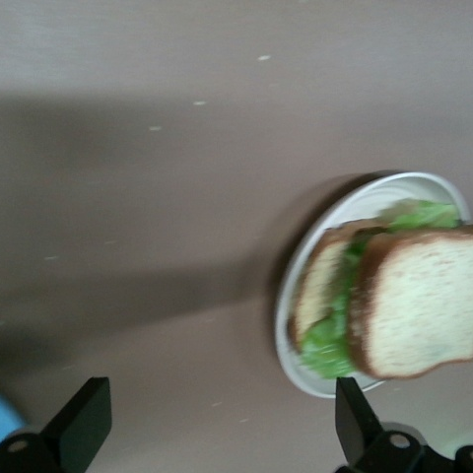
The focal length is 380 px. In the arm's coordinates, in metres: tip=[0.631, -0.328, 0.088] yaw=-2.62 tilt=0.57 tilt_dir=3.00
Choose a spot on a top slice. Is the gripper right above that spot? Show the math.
Top slice: pixel (425, 301)
Going straight down, the gripper lands at: (164, 284)
Error right in the picture ~ 0.160 m
Error up in the picture ~ -0.023 m
Picture right, in the arm's axes = (cos(yaw), sin(yaw)) = (cos(-2.62), sin(-2.62)) = (-0.867, -0.498)
Picture up, in the arm's axes = (-sin(yaw), cos(yaw)) = (0.498, -0.867)
Move = error right * picture right + error up * picture up = 0.160 * (-0.867, -0.498) + (-0.023) * (0.498, -0.867) = (-0.150, -0.060) m
New position = tip + move = (0.631, -0.328) + (-0.150, -0.060) = (0.481, -0.388) m
Distance to move = sqrt((-0.150)**2 + (-0.060)**2) = 0.162 m
Lined up (within 0.02 m)? 0.162 >= 0.02, so no
